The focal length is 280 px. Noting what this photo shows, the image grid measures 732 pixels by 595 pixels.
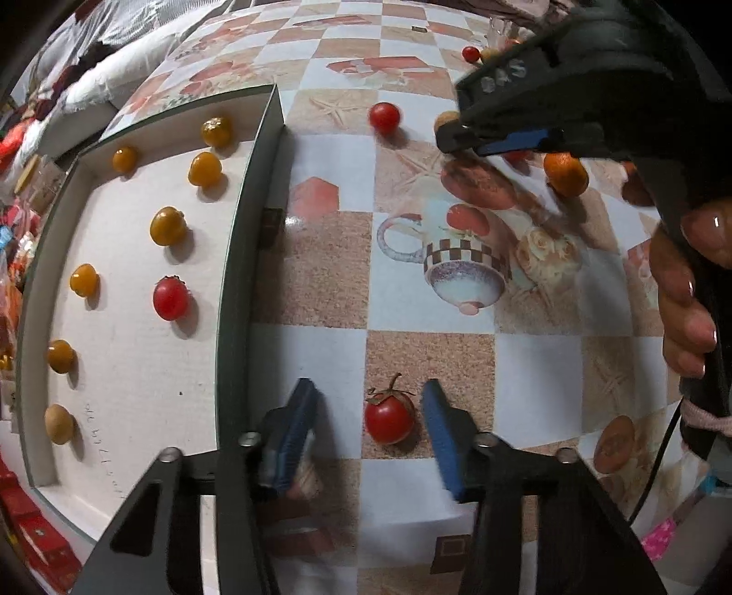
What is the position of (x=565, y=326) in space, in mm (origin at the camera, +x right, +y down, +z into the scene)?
(118, 8, 140)

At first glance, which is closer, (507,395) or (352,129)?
(507,395)

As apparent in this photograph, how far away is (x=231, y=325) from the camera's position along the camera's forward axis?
0.343 feet

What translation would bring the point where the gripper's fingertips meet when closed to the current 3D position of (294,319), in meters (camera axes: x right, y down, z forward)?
(-0.036, -0.031, 0.003)

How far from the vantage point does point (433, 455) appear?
122mm

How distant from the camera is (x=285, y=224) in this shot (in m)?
0.144

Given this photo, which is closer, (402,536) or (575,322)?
(402,536)

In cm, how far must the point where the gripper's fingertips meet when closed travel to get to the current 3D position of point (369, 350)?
1.7

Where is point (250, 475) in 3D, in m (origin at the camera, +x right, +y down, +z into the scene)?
(-0.032, 0.044, 0.063)

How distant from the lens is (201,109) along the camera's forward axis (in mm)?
134

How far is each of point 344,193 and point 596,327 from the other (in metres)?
0.181

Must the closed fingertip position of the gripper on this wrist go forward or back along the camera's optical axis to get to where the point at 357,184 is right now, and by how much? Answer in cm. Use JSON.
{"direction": "forward", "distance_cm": 2.2}

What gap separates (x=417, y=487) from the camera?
0.118 m

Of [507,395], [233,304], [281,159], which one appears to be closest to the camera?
[233,304]

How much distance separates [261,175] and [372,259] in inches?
3.02

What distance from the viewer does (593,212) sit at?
0.163m

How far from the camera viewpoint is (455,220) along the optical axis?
0.150 meters

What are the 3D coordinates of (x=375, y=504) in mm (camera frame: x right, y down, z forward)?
(3, 93, 115)

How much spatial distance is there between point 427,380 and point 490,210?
109mm

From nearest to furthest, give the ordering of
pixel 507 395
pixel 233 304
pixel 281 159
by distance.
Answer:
1. pixel 233 304
2. pixel 507 395
3. pixel 281 159

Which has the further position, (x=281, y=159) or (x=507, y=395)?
(x=281, y=159)

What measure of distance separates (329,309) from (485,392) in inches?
3.49

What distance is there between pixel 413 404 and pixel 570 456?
0.256ft

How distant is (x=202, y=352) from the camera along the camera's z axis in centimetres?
12.1

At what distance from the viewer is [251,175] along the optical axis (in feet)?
0.379

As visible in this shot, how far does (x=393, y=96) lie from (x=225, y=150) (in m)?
0.134

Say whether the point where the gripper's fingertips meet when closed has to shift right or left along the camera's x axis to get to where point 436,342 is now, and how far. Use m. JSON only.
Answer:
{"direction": "right", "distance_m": 0.033}
